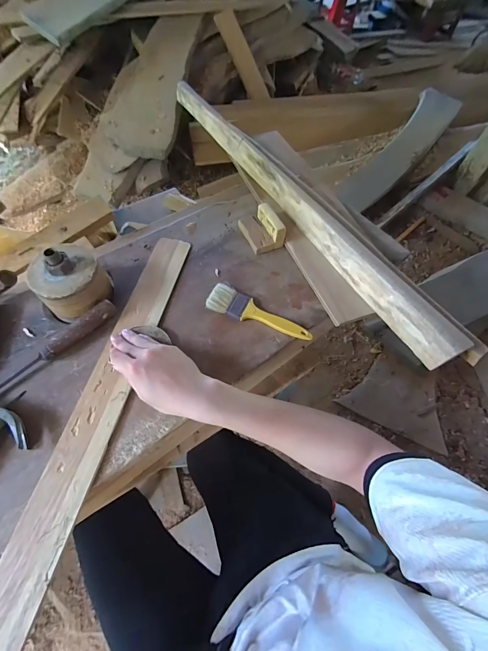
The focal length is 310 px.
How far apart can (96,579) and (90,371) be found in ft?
1.25

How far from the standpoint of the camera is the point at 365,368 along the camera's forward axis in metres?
1.28

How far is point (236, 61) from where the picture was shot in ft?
6.26

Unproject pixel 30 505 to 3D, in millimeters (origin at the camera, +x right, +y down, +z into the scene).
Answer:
(-257, 216, 371)

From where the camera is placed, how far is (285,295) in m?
0.54

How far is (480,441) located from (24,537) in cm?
135.3

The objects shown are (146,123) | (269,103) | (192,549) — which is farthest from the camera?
(269,103)

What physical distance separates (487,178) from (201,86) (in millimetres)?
1776

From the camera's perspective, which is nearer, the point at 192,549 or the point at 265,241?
the point at 265,241

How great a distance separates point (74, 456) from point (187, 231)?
1.369 ft

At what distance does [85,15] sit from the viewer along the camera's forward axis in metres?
1.57

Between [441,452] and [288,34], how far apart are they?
2.61 meters

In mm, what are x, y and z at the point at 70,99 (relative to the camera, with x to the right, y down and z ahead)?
(-995, -1297, 1744)

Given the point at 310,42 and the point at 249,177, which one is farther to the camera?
the point at 310,42

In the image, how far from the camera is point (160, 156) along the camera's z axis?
5.013 ft

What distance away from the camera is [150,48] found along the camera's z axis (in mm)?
1752

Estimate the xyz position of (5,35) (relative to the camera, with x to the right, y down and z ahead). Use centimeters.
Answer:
(-115.1, -139.6, 145.4)

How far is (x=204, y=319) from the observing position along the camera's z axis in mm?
505

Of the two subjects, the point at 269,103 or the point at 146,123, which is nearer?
the point at 146,123

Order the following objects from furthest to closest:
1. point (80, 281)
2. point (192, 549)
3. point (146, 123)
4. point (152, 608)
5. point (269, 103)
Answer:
point (269, 103), point (146, 123), point (192, 549), point (152, 608), point (80, 281)

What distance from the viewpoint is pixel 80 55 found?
1657 mm

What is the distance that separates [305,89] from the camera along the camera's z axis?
2.33 meters

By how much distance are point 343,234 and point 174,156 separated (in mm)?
1692
